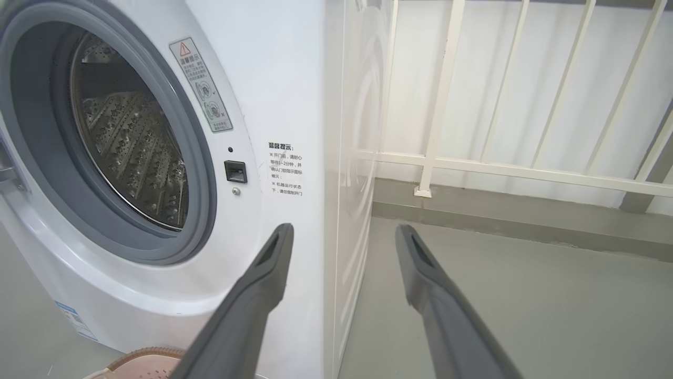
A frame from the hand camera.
Report the point-to-point distance between the spot at pixel (279, 196) and the white railing seen at (499, 169). I need it in mm. Just the number.
Answer: 1128
What is the depth value of the white railing seen at (499, 169)? I need it in mm. Just the number.
Answer: 1071
Under 2000 millimetres from the camera, the spot at pixel (477, 13)? (Y/N)
Answer: Y
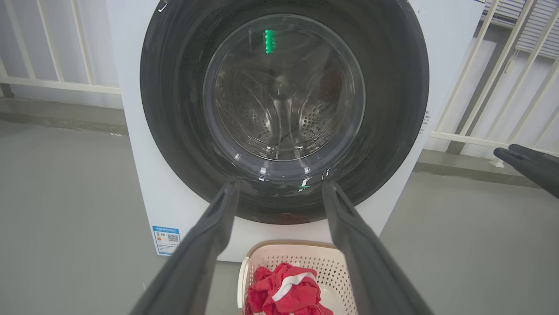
Report the point-to-point distance between the spot at pixel (188, 212) and the drum seen at (279, 109). I need it in mm. Just the number.
Answer: 336
What is the depth value of the drum seen at (279, 109)? I need it in mm. Just the number.
Answer: 432
Under 1000 millimetres from the camera, the spot at pixel (304, 250)? (Y/N)
Answer: Y
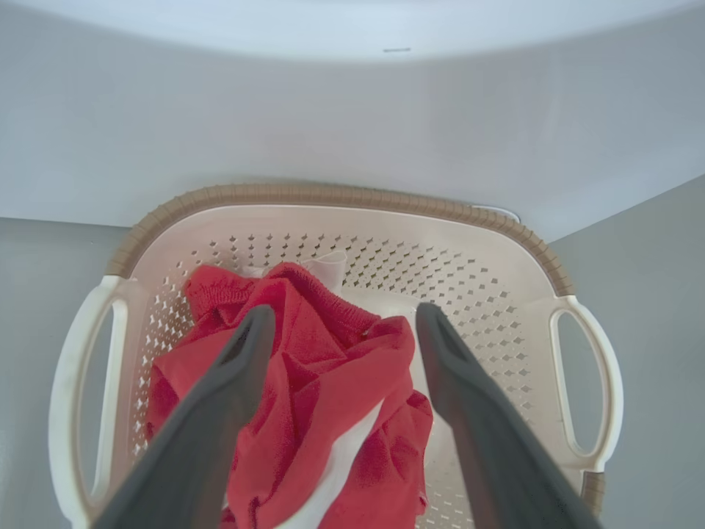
Report the point-to-point distance between the spot at pixel (74, 64) and the basket seen at (344, 194). I need it in mm. Just the number.
Answer: 152
What is the depth value of the basket seen at (344, 194)? I need it in mm. Just the number.
Answer: 241
Under 300 millimetres from the camera, the spot at pixel (474, 80)? (Y/N)
Answer: Y
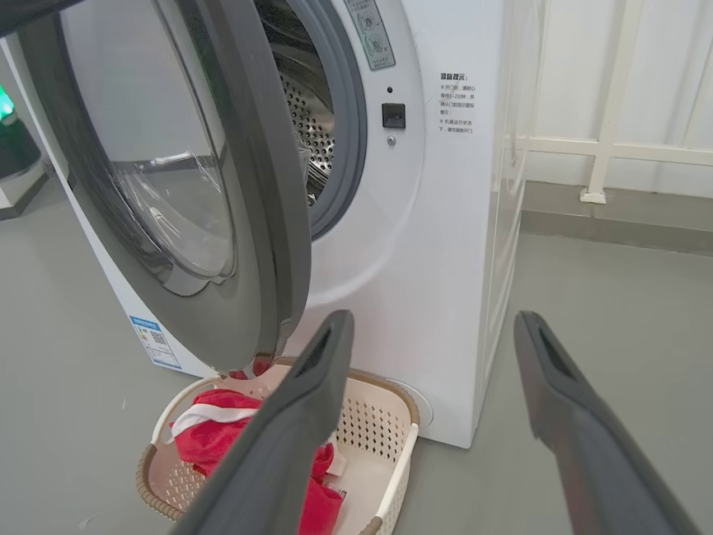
Report the point-to-point distance between the white washing machine seen at (454, 249) and the cream basket seen at (380, 434). I need it in mm. Just the number.
Answer: 318
What is the depth value of the spot at pixel (387, 232)? I need it in mm. Just the number.
Answer: 453
Under 800 millimetres from the camera, the white washing machine seen at (454, 249)? (Y/N)
Answer: Y
